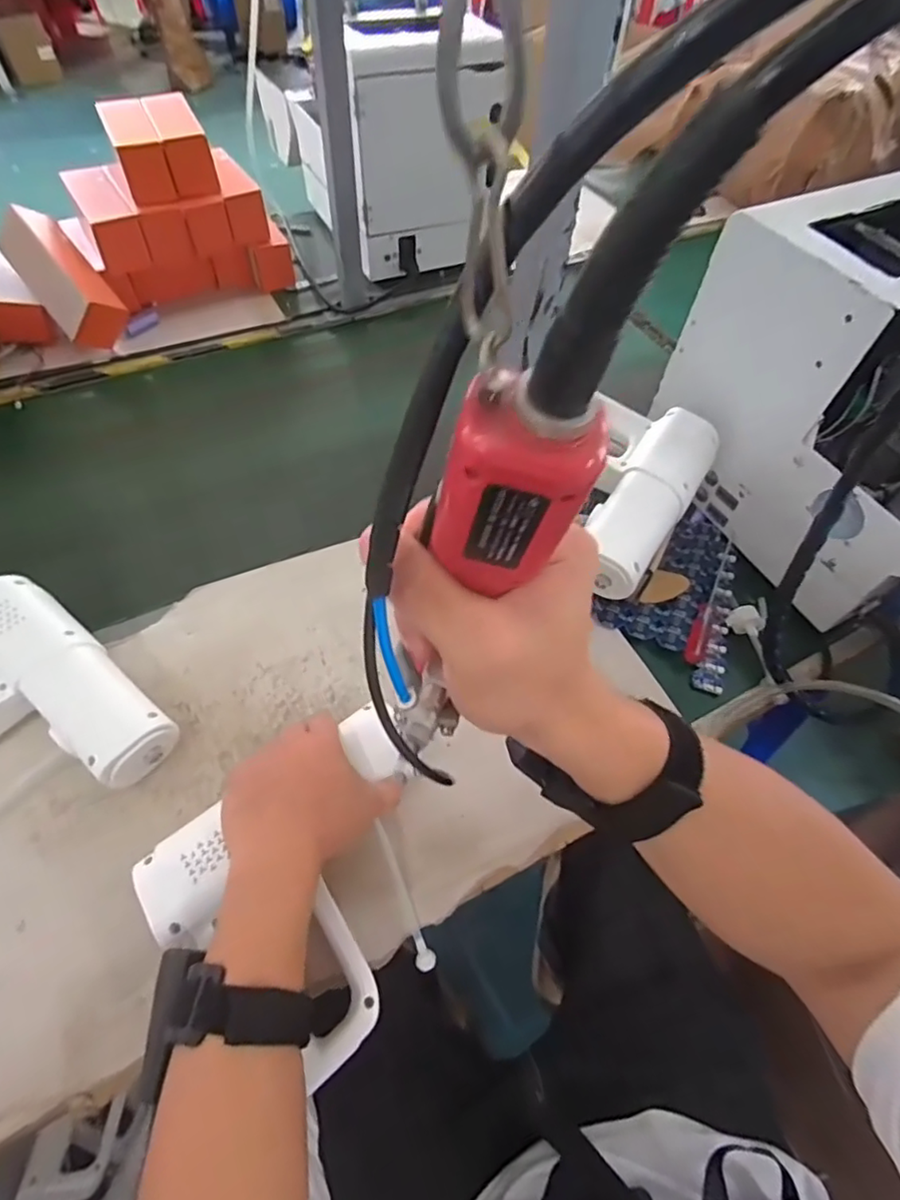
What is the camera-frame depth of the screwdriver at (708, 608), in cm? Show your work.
Edges: (734, 555), (690, 665)
Physical size parallel to the image plane: about 12.1 cm
Size in the image = sqrt((734 - 690)^2 + (665 - 555)^2) = 118 px
Focal length: about 580 px
Depth = focal length * physical size / size in the image = 580 * 12.1 / 118 = 59.5 cm
